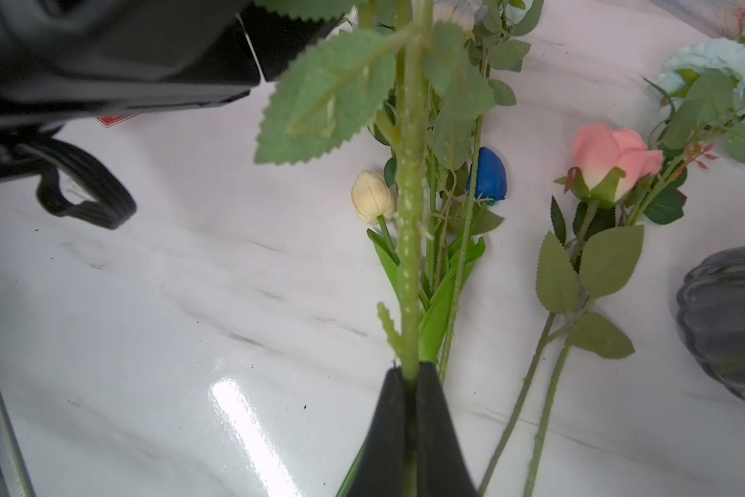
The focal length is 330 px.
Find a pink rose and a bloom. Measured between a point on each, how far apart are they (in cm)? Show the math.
Pink rose: pixel (615, 161), depth ≈ 24.4 cm
Bloom: pixel (371, 195), depth ≈ 27.1 cm
Gap across the image ≈ 18.6 cm
Depth gap = 27.1 - 24.4 = 2.7 cm
Total distance = √(gap across the image² + depth gap²) = √(18.6² + 2.7²) = 18.8 cm
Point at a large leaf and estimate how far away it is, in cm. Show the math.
Pixel: (615, 246)
Edges: (606, 295), (614, 227)
Apparent size = √((614 - 606)² + (295 - 227)²) = 68 px
Real size ≈ 4.9 cm
Distance from the camera = focal length × real size / apparent size = 330 × 4.9 / 68 = 23.8 cm
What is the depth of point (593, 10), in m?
0.376
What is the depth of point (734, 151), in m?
0.263
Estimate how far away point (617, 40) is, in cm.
35.9
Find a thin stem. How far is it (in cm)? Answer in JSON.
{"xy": [540, 346], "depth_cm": 25.0}
